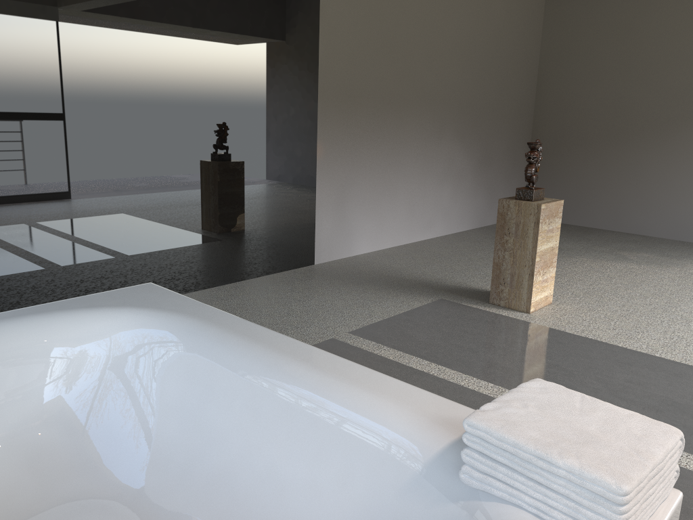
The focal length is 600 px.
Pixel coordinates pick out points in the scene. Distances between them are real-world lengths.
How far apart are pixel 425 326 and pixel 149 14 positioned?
240 cm

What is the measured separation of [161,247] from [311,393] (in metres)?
2.46

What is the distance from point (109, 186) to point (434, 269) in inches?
99.7

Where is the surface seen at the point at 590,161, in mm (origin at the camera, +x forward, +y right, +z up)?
(6835, 2779, 1053)

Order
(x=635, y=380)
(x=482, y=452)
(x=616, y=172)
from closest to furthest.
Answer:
1. (x=482, y=452)
2. (x=635, y=380)
3. (x=616, y=172)

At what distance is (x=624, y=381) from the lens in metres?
2.84

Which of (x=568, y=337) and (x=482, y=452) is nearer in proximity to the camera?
(x=482, y=452)

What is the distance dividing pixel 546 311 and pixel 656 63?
3.88m

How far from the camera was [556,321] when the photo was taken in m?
3.65

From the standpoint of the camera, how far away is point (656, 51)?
20.4ft

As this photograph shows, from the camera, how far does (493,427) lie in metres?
1.12

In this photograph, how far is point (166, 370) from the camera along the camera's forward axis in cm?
197

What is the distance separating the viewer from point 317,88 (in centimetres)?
452

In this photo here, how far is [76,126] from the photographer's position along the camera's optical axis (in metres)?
3.25

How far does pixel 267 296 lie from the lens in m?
3.96

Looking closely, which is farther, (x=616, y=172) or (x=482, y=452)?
(x=616, y=172)

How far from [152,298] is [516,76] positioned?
565 centimetres

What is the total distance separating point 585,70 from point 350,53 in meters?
3.36

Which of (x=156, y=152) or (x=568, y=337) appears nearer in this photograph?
(x=568, y=337)

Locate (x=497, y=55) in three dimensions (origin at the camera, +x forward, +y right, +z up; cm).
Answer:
(635, 160, 210)

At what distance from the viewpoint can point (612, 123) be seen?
661 centimetres

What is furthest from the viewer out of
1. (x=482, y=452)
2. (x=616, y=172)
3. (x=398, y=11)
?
(x=616, y=172)

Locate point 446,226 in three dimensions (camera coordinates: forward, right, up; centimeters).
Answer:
(620, 103, 28)
